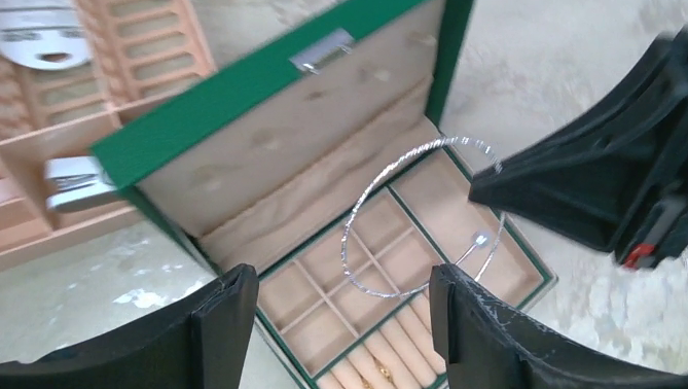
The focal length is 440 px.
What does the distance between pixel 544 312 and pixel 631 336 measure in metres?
0.10

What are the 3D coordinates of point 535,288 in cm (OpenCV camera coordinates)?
(16.9, 8.3, 37.7)

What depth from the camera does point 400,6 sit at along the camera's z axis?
0.763ft

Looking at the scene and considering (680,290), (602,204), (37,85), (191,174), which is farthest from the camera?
(680,290)

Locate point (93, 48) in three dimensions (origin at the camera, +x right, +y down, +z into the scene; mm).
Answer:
(-191, -111, 349)

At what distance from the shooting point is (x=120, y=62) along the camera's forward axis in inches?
17.01

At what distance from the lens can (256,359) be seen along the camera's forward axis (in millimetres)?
388

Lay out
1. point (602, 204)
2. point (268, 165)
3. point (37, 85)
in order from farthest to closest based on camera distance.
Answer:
point (37, 85) → point (268, 165) → point (602, 204)

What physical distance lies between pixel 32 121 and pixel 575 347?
0.46 metres

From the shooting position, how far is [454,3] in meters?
0.28

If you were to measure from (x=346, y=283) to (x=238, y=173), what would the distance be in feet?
0.46

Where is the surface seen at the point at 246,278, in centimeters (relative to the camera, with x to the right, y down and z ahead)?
(-2.9, 2.5, 13.2)

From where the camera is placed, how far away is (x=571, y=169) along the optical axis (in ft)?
0.69

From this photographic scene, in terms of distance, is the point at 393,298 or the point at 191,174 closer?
the point at 191,174

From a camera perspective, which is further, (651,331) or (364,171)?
(651,331)

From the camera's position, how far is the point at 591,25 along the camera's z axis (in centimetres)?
52.4

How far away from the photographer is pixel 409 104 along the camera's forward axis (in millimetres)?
355

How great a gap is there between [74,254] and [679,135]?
0.43 metres

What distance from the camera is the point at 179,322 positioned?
0.303 feet

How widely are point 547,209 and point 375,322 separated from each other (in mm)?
177

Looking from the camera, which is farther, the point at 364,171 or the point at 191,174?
the point at 364,171

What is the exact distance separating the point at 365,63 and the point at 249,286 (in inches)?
7.26

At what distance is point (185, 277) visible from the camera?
0.40 m
